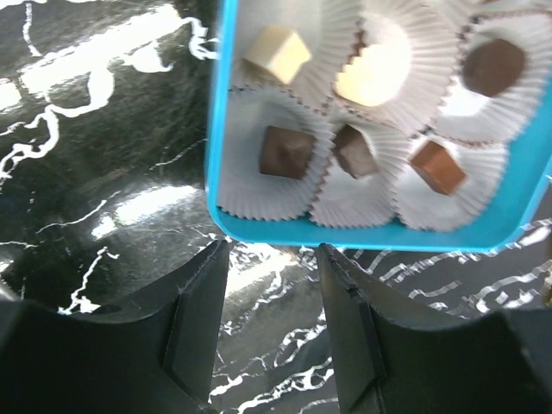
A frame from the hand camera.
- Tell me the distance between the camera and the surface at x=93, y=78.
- Somewhere near 17 cm.
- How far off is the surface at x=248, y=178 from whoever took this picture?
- Depth: 20 cm.
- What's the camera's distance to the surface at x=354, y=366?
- 9 cm from the camera.
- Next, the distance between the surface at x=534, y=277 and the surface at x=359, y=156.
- Straight line: 24 cm.
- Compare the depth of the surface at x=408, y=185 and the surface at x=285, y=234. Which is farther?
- the surface at x=408, y=185
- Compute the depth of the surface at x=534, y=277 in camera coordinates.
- It's about 31 cm away.
